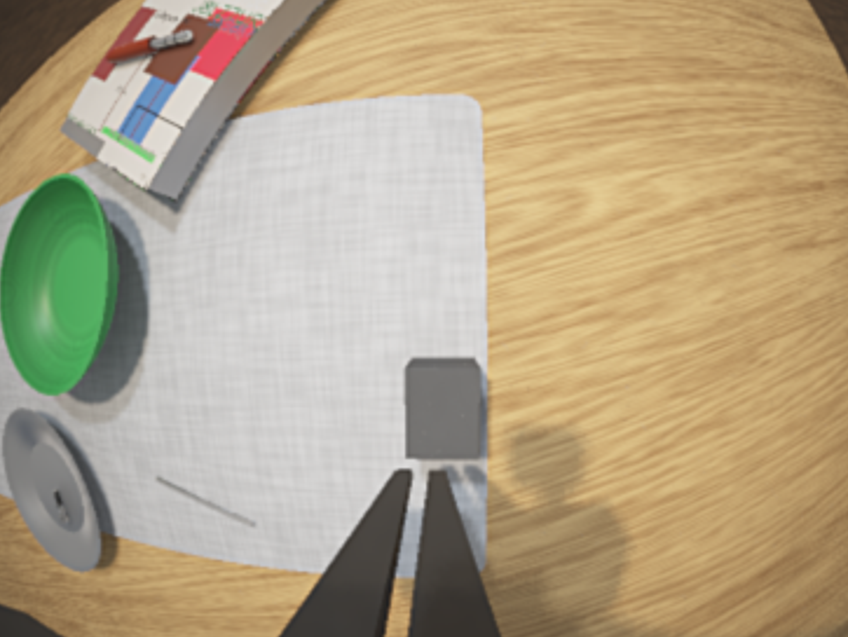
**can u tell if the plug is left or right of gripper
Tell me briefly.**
Confirmed: left.

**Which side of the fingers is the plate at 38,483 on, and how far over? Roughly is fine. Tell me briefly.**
35 centimetres left, roughly.

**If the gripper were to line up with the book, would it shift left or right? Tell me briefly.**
Going by the photo, left.

